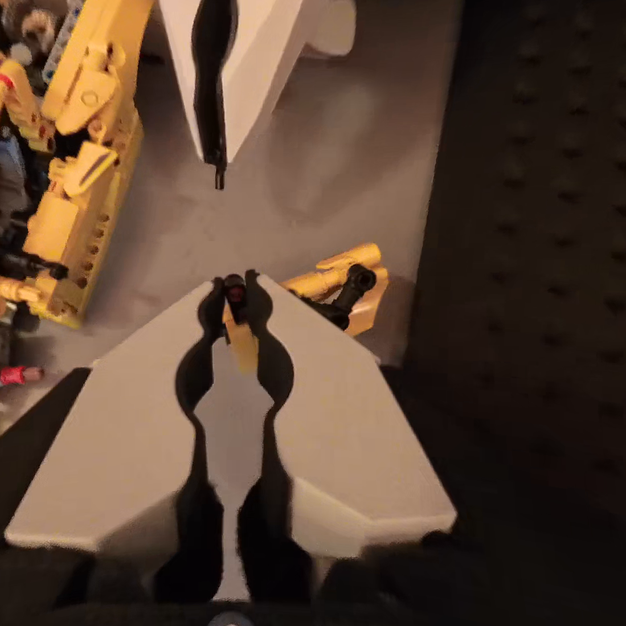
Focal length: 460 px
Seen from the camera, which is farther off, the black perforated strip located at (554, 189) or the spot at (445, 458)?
black perforated strip located at (554, 189)
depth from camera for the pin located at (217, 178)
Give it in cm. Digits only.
16.3
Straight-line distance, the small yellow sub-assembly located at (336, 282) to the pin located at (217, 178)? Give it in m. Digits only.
0.057
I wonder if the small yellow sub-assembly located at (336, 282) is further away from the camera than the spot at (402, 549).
Yes.
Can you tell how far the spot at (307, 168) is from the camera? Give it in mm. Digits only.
226
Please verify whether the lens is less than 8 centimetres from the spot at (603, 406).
No.
